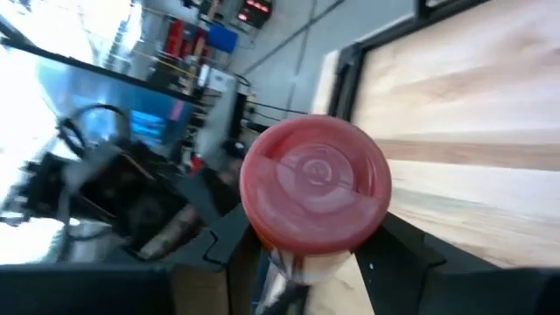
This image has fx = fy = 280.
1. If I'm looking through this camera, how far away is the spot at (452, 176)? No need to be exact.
37 centimeters
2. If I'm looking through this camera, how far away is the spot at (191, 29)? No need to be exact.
528 centimeters
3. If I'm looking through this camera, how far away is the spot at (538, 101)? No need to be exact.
30 centimeters
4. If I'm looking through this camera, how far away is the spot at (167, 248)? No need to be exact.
24 centimeters
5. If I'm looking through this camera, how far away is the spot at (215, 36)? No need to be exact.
563 centimeters
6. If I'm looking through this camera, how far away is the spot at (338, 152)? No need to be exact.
7 centimeters
